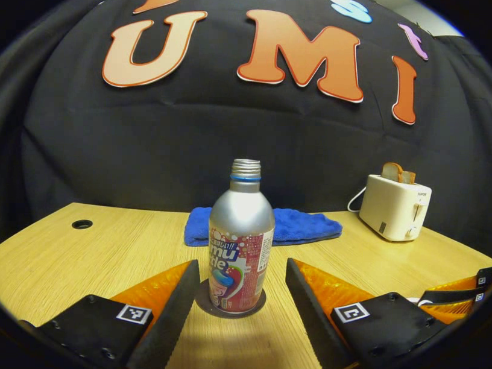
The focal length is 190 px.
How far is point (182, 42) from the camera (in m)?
0.33
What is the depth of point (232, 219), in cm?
14.2
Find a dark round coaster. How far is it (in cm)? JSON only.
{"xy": [233, 314], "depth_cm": 16.0}
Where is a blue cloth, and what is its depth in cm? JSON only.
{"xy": [295, 228], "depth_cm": 36.0}
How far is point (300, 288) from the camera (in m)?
0.10
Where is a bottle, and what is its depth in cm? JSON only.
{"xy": [240, 245], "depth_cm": 13.9}
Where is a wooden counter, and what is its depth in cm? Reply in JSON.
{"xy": [93, 251], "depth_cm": 23.5}
